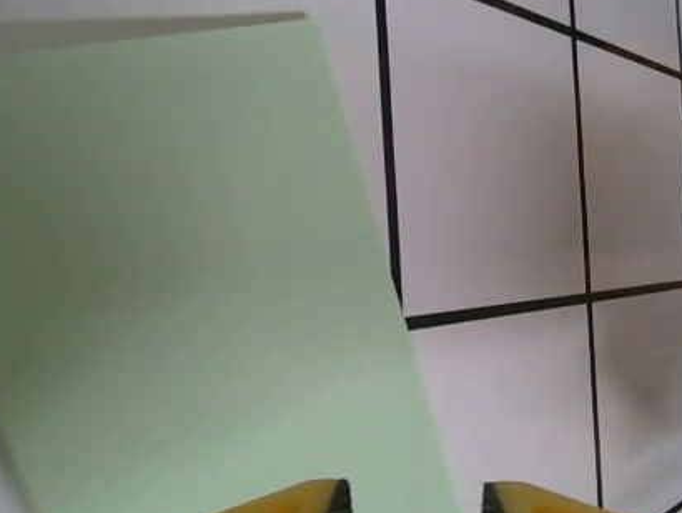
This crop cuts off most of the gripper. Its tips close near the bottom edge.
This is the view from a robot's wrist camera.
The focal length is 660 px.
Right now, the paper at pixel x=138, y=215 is 8 centimetres from the gripper tips.
